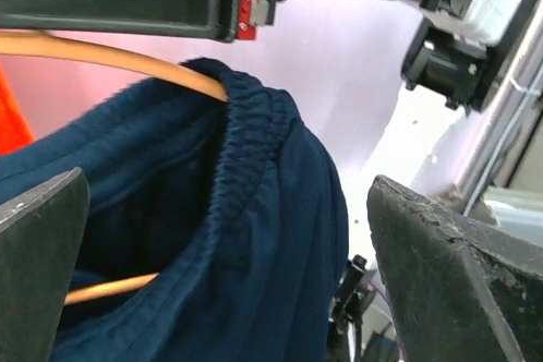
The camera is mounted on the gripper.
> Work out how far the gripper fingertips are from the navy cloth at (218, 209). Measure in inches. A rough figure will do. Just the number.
2
